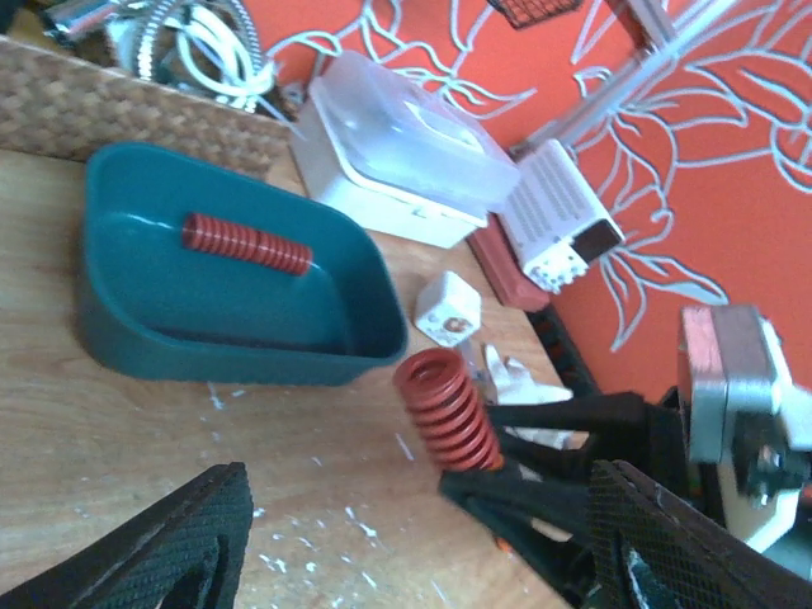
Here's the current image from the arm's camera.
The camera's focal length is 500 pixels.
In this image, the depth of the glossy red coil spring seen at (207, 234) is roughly 15.2 inches.
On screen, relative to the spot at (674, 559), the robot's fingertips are higher.
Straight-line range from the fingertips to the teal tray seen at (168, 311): 12.2 inches.
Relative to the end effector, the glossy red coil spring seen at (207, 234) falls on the left.
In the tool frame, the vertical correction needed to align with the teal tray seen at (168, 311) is 3.1 inches down.
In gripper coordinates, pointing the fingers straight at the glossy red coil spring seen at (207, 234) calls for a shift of 6.5 inches left and 1.6 inches down.
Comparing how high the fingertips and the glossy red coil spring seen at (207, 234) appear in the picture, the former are lower.
